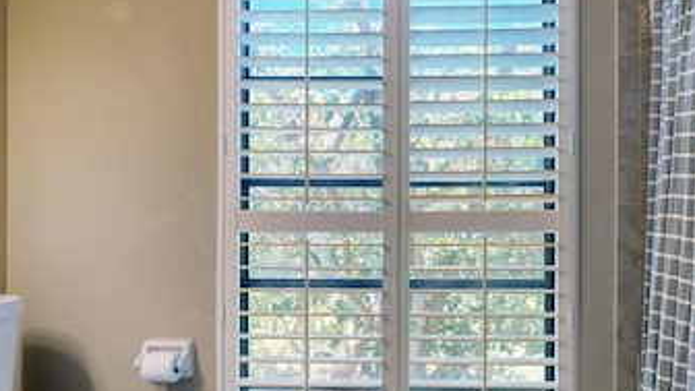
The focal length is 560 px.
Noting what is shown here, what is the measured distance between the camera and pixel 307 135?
5.99 ft

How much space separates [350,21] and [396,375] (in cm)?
116

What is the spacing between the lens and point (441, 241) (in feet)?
5.90

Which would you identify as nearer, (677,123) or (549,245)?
(677,123)

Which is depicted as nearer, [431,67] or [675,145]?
[675,145]

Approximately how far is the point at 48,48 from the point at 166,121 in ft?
1.57

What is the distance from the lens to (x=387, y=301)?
1.81 meters

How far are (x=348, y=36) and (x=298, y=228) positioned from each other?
65cm

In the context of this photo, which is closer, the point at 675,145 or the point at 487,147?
the point at 675,145

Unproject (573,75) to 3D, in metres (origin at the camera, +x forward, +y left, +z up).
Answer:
(1.77, -0.74, 0.39)

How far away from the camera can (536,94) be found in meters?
1.78

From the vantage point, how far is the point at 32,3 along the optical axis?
203 cm

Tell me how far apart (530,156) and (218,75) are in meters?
1.07

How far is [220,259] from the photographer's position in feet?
6.30

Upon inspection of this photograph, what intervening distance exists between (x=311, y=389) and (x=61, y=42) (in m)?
1.45

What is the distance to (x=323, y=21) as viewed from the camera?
1.86m

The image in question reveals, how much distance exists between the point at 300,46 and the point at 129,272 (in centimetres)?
96

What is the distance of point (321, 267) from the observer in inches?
72.0

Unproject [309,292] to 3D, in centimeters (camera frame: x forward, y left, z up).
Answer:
(183, 12, -32)

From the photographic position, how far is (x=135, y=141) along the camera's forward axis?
6.47 feet

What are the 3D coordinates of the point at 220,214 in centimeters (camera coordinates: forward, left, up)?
(192, 42, -7)
